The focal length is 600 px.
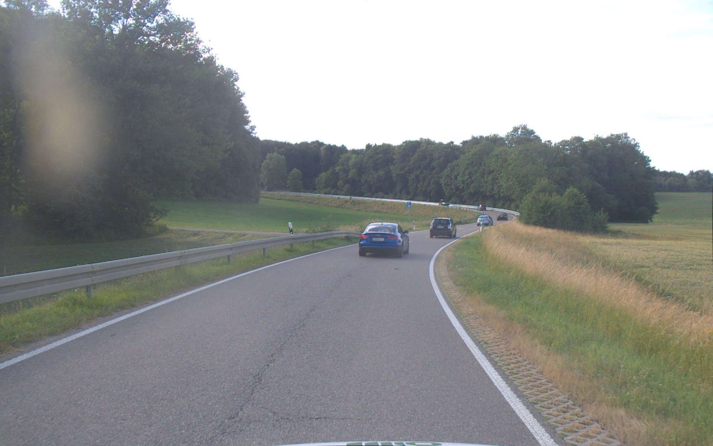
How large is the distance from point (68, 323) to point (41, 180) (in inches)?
1553

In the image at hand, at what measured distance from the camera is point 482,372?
6266 millimetres

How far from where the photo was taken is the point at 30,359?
6.14 metres

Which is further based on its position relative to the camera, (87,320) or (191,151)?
(191,151)

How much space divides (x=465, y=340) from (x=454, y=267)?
13.3m

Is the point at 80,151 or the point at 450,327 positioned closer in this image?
the point at 450,327

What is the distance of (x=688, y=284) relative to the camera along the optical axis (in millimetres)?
30694

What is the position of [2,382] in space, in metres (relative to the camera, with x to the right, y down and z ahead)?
(-3.16, 1.36, 5.26)

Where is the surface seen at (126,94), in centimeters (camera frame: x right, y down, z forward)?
(-1598, -808, 4069)

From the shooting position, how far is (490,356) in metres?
6.94

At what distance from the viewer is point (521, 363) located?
6656 millimetres

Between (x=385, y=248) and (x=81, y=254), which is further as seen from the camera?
(x=81, y=254)

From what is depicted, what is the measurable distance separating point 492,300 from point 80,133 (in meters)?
37.8

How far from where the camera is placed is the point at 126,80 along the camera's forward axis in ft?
150

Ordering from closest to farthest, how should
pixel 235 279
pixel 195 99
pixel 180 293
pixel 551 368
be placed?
1. pixel 551 368
2. pixel 180 293
3. pixel 235 279
4. pixel 195 99

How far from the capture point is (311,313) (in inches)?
386

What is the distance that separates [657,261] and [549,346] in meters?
38.4

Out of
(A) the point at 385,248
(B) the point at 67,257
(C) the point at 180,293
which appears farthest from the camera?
(B) the point at 67,257

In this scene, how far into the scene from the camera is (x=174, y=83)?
44.9m

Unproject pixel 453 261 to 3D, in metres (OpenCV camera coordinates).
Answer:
(3.51, 1.54, 23.00)

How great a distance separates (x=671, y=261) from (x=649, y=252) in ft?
21.8

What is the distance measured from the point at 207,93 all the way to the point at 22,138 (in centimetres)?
1399

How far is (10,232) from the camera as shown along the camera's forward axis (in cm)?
4011
